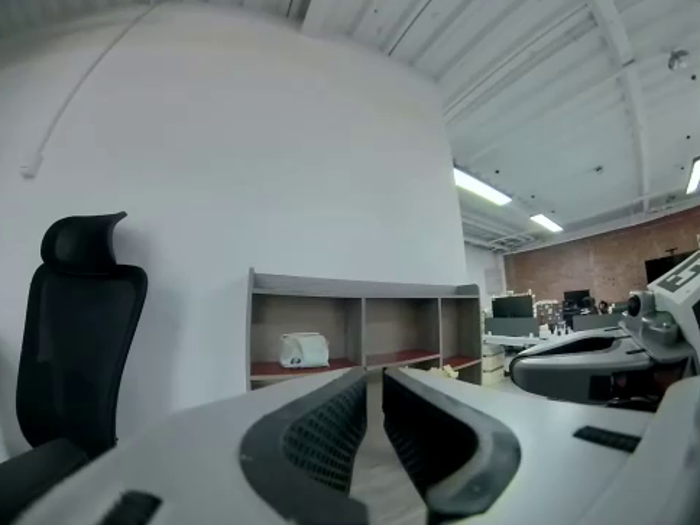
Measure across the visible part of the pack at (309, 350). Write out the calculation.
Physical size ≈ 13.6 cm
Endpoints: (279, 350), (329, 350)
Size in the image = 329 − 279 = 50 px
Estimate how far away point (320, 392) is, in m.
0.080
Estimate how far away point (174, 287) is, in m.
0.487
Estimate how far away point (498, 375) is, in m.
2.700
